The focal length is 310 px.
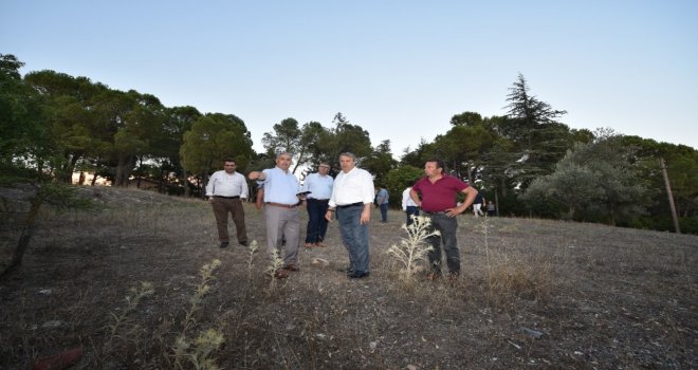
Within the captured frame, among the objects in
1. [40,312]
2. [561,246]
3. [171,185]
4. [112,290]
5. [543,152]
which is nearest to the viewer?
[40,312]

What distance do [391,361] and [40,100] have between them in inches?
307

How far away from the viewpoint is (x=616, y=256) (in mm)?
7277

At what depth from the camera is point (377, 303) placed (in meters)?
3.55

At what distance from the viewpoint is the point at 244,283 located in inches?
160

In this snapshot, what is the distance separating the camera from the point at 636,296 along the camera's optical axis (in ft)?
13.6

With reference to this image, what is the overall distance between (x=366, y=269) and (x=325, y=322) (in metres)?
1.60

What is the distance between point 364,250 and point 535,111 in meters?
37.1

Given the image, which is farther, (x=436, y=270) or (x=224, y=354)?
(x=436, y=270)

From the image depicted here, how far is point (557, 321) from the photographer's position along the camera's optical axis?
3219 millimetres

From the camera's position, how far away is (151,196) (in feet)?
67.7

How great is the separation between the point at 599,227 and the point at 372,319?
722 inches

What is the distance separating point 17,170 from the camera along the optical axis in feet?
12.5

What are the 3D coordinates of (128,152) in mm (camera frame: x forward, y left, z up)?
(26906, 18879, 2762)

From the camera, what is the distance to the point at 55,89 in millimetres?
25375

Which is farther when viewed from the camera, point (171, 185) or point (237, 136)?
point (171, 185)

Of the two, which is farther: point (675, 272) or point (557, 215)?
point (557, 215)

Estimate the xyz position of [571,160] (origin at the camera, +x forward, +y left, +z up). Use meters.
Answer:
(26.50, -18.77, 2.10)

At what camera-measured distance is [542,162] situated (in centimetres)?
3281

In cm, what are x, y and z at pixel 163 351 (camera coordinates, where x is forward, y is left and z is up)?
(227, 134, -120)

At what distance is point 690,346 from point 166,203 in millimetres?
21301

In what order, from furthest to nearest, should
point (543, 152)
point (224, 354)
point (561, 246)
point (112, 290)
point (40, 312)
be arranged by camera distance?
point (543, 152) → point (561, 246) → point (112, 290) → point (40, 312) → point (224, 354)

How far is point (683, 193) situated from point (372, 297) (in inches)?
1779
